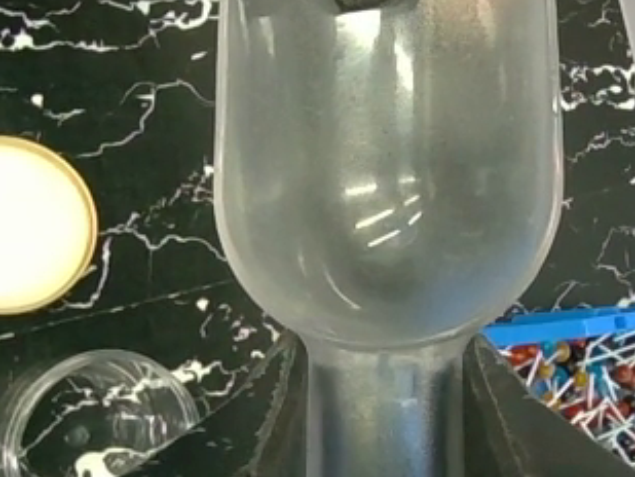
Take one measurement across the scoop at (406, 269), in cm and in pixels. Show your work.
Physical size ≈ 5.2 cm
Edges: (233, 269), (537, 269)
Apparent size = 537 - 233 = 304 px
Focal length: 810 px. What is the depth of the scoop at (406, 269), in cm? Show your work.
Depth = focal length * physical size / apparent size = 810 * 5.2 / 304 = 13.9 cm
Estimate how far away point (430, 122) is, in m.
0.14
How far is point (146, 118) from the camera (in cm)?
44.1
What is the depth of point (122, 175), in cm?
42.9
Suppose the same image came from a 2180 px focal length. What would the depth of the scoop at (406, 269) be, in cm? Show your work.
Depth = focal length * physical size / apparent size = 2180 * 5.2 / 304 = 37.3 cm
